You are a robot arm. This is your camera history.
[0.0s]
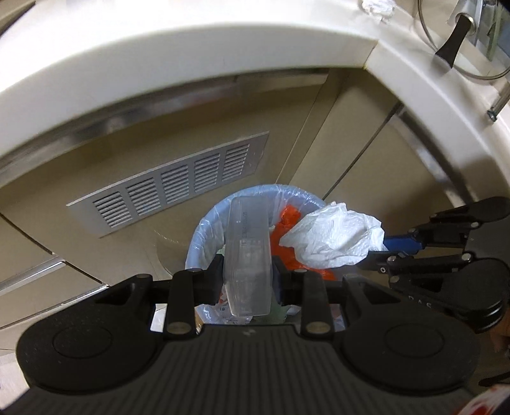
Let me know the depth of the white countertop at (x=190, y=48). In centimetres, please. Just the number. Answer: 10.7
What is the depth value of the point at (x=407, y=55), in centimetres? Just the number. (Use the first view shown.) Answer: 17.9
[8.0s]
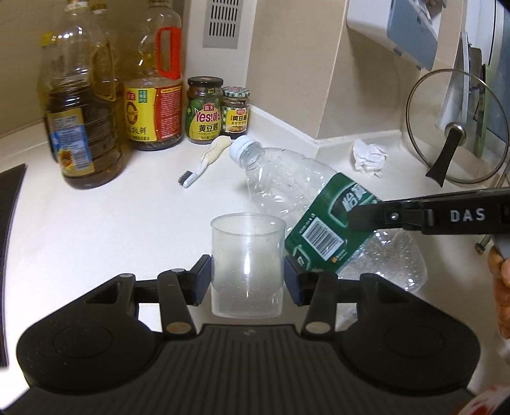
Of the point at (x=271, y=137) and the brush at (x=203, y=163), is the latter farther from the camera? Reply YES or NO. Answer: NO
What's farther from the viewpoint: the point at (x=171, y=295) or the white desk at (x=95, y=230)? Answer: white desk at (x=95, y=230)
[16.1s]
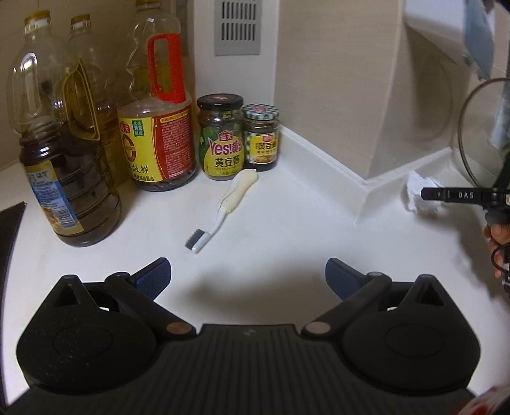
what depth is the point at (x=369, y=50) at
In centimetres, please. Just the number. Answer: 20.6
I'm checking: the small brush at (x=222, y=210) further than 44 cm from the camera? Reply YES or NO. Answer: NO
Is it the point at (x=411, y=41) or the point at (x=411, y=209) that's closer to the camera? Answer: point at (x=411, y=41)
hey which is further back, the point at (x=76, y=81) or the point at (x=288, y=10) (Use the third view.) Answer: point at (x=288, y=10)
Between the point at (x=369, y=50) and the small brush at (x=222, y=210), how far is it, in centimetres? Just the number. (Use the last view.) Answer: 27.2
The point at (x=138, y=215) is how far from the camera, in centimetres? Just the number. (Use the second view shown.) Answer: 28.0
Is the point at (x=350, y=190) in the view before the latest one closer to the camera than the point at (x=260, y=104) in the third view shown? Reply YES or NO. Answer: YES
